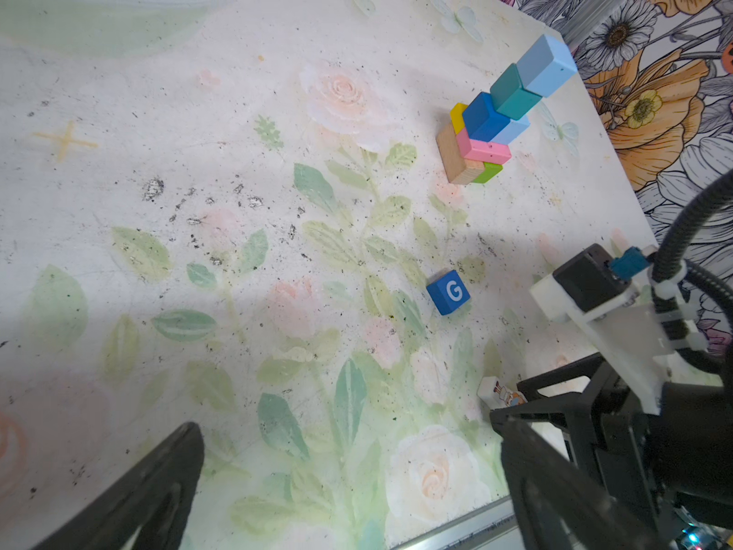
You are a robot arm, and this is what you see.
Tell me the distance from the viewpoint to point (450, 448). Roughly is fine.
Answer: 0.26 metres
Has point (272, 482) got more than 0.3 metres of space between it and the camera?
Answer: no
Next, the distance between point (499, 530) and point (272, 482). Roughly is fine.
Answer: 0.19 metres
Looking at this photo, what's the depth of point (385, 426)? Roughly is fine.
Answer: 0.24 metres
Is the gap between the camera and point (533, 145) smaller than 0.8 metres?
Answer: yes
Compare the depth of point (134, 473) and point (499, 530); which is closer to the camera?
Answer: point (134, 473)
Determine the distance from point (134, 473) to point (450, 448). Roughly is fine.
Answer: 0.24 metres
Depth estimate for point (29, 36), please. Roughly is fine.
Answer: 0.21 metres
